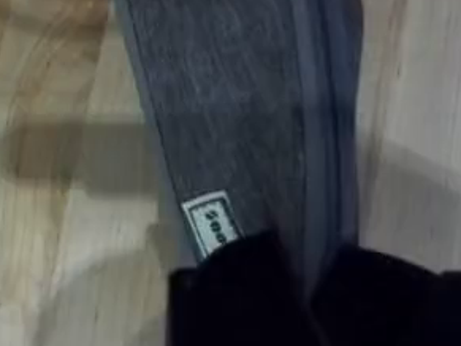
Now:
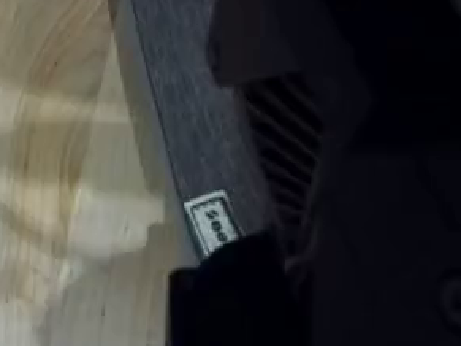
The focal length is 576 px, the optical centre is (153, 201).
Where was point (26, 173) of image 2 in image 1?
[18, 176]
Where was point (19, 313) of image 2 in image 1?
[12, 317]
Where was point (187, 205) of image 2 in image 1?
[185, 206]
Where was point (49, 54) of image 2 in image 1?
[41, 57]
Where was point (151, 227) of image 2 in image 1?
[146, 229]
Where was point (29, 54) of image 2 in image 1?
[20, 57]
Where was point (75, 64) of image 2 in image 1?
[67, 66]
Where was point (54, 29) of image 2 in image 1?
[46, 31]
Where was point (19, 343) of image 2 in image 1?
out of view
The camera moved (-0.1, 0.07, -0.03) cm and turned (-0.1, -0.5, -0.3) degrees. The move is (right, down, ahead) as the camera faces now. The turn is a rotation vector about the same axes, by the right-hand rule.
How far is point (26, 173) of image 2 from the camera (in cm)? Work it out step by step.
Same point in image 1: (18, 176)
Lens distortion: small
Without the rotation = (18, 176) rotated by (0.1, 0.5, 0.3) degrees = (23, 174)
Shift in x = 23 - 26 = -3 px, too small to triangulate
Estimated depth ~ 26.5 cm
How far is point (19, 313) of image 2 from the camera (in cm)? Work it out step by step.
Same point in image 1: (12, 317)
Lens distortion: small
Without the rotation = (12, 317) rotated by (0.1, 0.5, 0.3) degrees = (17, 315)
Shift in x = 17 - 19 = -2 px, too small to triangulate
Estimated depth ~ 26.0 cm
